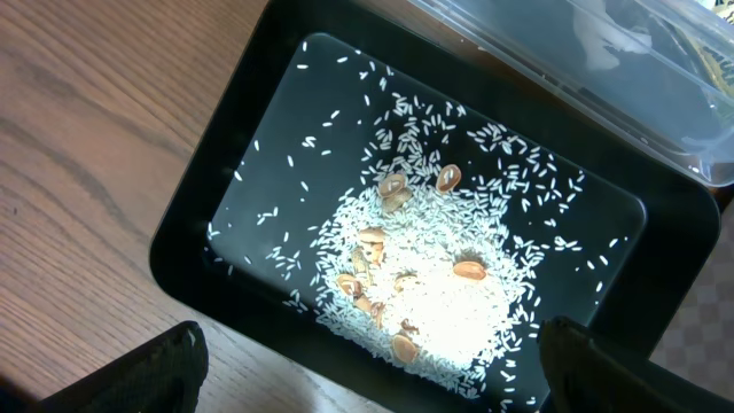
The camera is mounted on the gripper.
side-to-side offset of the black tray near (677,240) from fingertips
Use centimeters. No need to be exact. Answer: Right 18 centimeters.
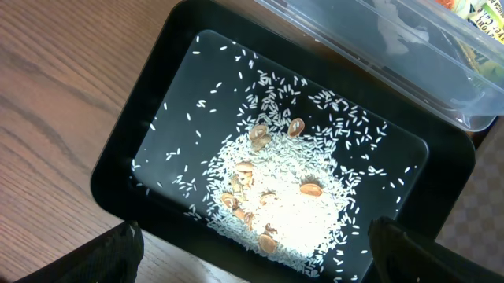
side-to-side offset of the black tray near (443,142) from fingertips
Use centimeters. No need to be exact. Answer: Right 17 centimeters.
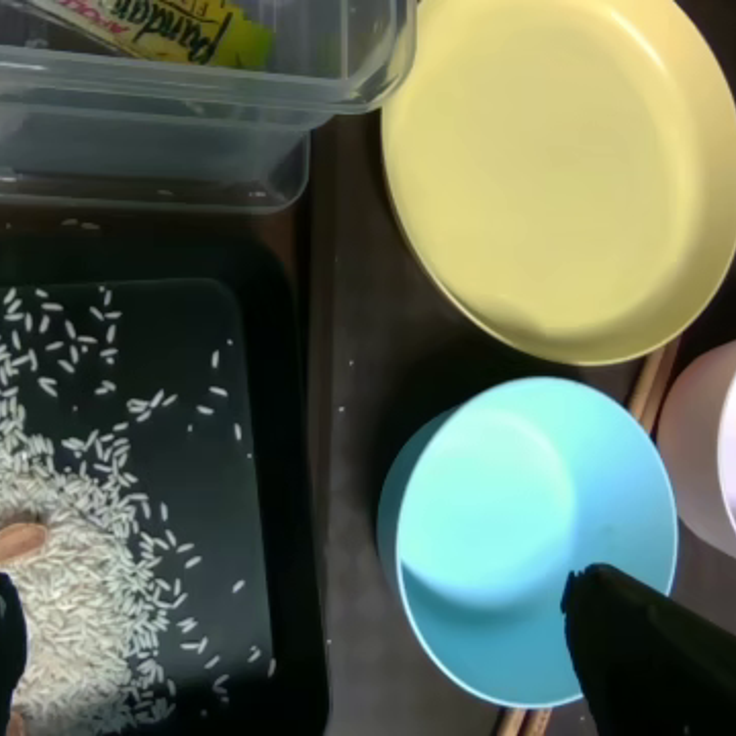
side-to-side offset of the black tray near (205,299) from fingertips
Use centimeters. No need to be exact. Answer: Left 3 centimeters.
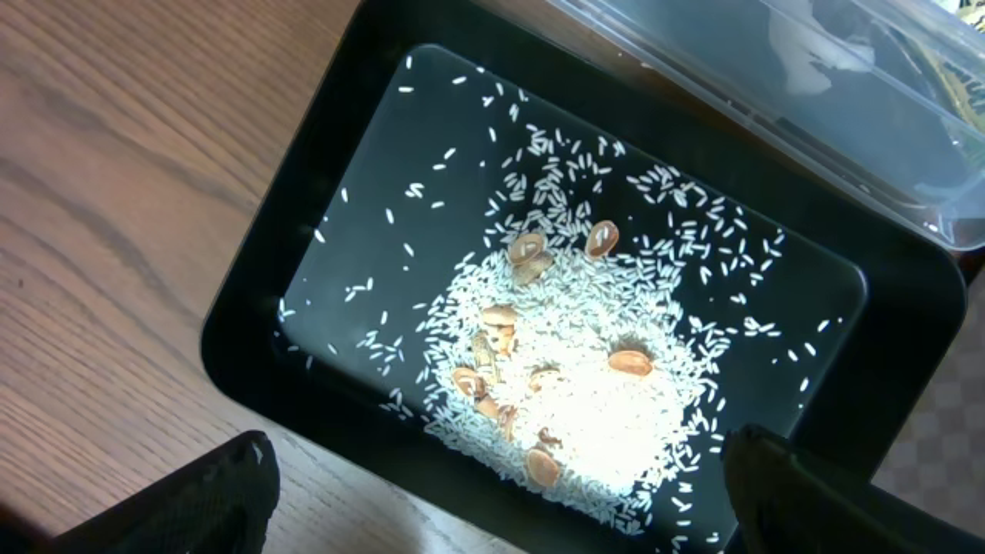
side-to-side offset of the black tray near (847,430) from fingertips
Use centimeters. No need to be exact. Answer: Right 16 centimeters.
